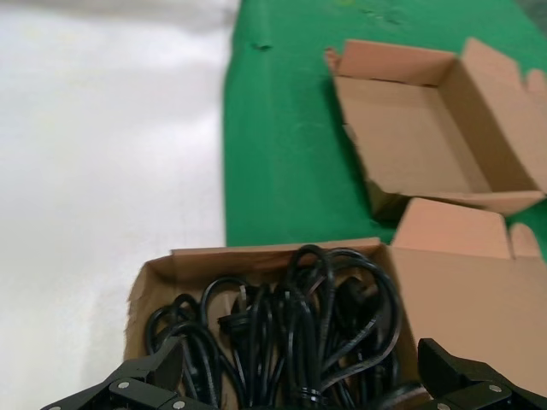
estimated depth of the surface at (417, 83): 50.9 cm
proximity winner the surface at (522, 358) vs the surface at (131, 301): The surface at (131, 301)
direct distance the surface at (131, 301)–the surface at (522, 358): 33.0 cm
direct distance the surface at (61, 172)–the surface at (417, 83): 49.3 cm
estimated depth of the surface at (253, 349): 24.4 cm
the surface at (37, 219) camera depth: 30.6 cm
